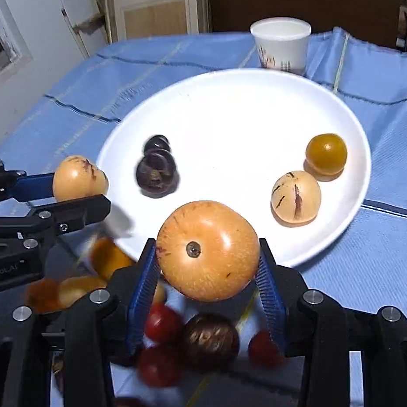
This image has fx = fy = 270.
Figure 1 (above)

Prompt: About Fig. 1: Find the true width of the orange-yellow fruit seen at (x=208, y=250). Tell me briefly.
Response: It measures about 4.1 cm.

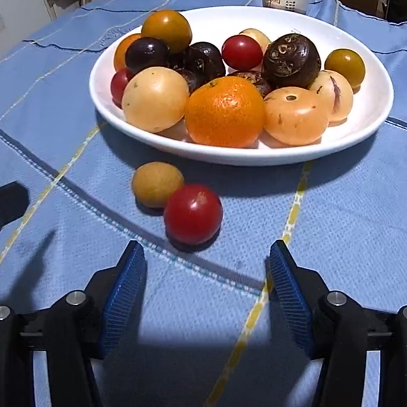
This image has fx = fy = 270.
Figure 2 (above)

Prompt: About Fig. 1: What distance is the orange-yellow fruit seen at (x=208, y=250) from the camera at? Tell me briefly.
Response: Approximately 9.6 cm.

